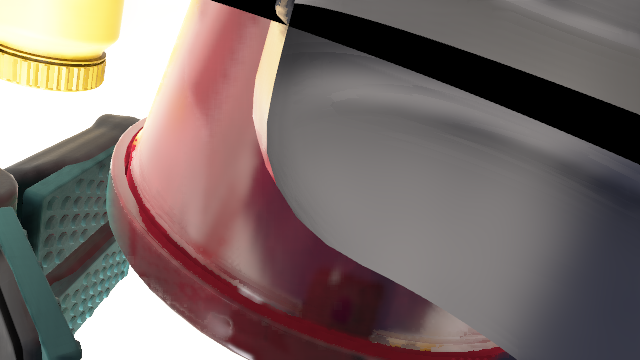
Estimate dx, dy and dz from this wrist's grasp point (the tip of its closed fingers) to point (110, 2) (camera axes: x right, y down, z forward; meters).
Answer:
(-0.138, -0.140, 0.159)

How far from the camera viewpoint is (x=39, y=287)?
61 millimetres

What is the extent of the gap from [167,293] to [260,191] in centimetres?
2.2

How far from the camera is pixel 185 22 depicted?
7.9 cm

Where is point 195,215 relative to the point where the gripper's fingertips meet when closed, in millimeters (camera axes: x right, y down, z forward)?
(-21, -20, -65)

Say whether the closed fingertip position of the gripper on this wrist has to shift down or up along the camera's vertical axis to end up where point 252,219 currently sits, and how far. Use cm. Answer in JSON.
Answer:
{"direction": "up", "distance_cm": 1.9}

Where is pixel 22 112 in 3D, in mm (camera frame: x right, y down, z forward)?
(-258, -58, 391)

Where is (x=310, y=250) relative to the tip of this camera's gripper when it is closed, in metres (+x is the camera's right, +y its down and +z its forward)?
(-0.003, -0.015, -0.071)

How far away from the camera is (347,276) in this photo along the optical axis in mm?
63

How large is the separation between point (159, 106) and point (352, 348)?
0.171ft

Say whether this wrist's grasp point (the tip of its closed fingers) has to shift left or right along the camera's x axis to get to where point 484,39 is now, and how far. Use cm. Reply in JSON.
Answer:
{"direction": "right", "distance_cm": 1.7}

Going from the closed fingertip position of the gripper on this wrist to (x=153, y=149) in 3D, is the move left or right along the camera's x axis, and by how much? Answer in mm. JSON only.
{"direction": "left", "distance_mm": 31}

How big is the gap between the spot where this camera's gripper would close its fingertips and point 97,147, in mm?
69

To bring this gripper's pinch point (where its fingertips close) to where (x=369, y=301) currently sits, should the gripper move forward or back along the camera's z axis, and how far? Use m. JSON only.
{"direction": "back", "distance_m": 0.070}

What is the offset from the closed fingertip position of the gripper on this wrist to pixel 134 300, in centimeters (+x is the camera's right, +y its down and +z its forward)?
(-24.3, 13.2, 45.4)

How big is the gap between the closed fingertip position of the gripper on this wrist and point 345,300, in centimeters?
7.0

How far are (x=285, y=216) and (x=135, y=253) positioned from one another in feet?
0.090

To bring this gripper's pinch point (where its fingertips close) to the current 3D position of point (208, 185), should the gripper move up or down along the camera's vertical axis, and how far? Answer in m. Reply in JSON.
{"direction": "up", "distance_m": 0.024}

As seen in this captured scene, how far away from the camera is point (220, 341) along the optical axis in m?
0.066

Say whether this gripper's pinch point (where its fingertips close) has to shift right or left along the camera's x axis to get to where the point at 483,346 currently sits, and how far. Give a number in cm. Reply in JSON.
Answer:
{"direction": "right", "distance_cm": 2.4}
